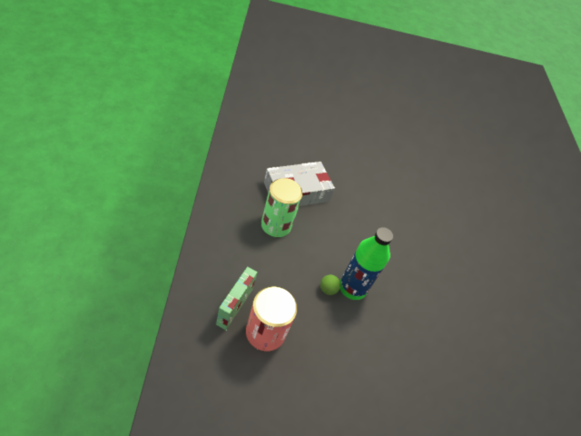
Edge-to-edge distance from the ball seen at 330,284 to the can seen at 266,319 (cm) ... 10.4
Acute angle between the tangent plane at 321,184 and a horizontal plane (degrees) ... 1
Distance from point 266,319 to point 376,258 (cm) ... 22.7
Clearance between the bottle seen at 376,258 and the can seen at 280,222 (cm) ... 14.7
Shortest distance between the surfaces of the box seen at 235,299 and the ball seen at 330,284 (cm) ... 13.3
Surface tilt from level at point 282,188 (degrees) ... 0
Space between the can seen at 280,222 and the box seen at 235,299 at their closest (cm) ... 13.2
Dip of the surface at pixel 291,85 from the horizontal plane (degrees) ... 0
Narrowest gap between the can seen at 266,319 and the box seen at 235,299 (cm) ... 2.7
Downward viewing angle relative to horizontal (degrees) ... 51
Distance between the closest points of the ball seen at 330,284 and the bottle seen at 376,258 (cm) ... 0.7
